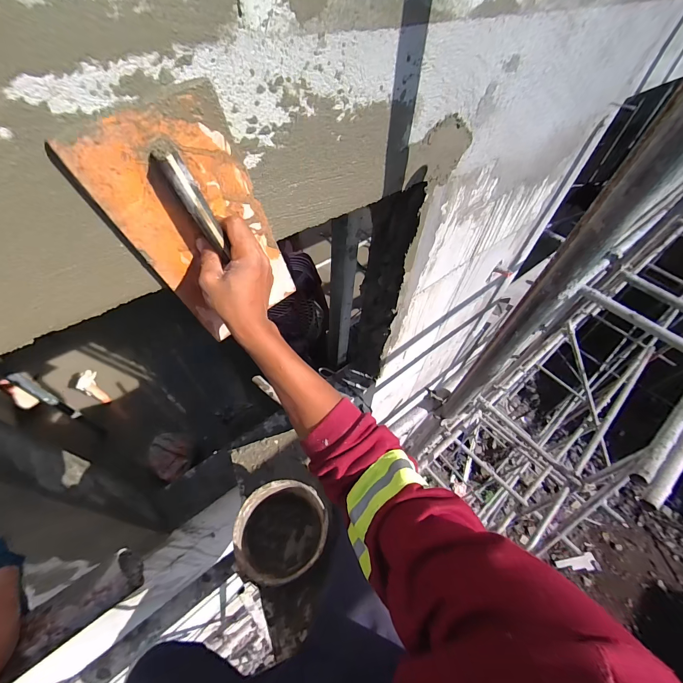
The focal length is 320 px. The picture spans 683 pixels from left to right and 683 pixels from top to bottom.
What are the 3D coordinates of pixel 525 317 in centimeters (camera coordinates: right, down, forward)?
(36.9, -4.7, 63.3)

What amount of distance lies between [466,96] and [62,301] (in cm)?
67.0

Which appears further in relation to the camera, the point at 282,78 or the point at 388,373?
the point at 388,373

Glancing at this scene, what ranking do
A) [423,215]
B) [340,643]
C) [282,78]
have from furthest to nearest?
[423,215] > [340,643] > [282,78]

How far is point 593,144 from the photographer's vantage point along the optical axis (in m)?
1.06

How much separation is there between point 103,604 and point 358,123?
0.65 metres

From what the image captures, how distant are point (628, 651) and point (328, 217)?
0.53 m

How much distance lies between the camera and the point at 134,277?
0.37m

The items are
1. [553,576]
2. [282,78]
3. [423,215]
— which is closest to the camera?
[553,576]

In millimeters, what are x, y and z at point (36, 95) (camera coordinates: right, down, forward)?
(-232, -187, 240)

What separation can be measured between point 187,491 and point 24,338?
2.687ft

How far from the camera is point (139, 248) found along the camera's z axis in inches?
13.58

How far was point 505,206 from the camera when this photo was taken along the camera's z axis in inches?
37.98

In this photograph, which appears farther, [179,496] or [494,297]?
[494,297]

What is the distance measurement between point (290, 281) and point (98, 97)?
30.4 cm

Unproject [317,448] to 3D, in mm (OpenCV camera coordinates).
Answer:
(-27, 122, 358)

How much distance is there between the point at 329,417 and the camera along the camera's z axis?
359mm

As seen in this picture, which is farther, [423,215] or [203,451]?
[203,451]

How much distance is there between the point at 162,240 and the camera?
35.4cm

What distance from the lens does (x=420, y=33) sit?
1.348 feet

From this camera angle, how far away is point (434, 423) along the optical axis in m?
1.10

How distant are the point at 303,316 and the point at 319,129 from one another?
146.0 cm

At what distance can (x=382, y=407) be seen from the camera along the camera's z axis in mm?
1631
